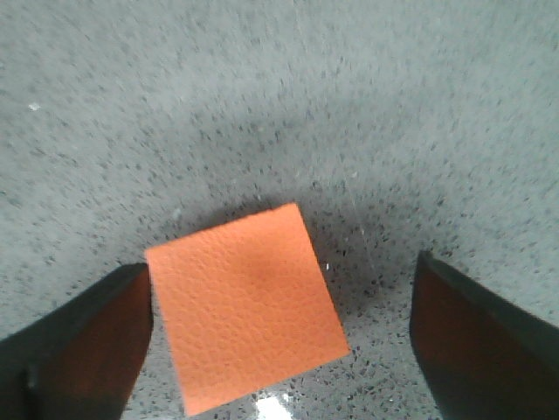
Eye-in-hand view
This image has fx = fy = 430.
[INFO] foreground pick, pixel (238,360) vs pixel (104,42): Pixel (238,360).
[INFO] pixel (113,296) vs pixel (191,15) nearer: Pixel (113,296).
[INFO] pixel (134,54) to pixel (113,296) dist: 187 millimeters.
[INFO] foreground pick, pixel (134,54) vs pixel (526,375): Pixel (526,375).
[INFO] pixel (223,253) distance from viewpoint: 160 millimeters.
[INFO] est. distance pixel (191,15) to pixel (104,42): 52 millimeters.
[INFO] straight-line distance pixel (238,360) to pixel (526,375): 101 millimeters.
